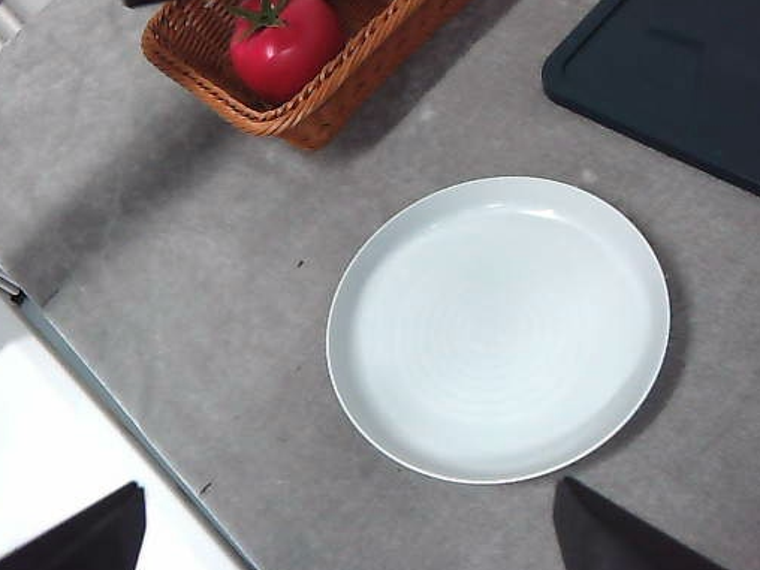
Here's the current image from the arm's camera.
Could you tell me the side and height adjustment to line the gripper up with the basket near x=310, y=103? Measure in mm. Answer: left 25 millimeters / up 56 millimeters
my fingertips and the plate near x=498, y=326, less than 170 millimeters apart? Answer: no
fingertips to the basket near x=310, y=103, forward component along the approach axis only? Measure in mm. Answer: 348 millimeters
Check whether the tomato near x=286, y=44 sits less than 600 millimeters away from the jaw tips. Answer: yes
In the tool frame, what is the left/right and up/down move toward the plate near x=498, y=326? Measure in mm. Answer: right 84 millimeters / down 59 millimeters
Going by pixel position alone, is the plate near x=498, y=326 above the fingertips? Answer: yes
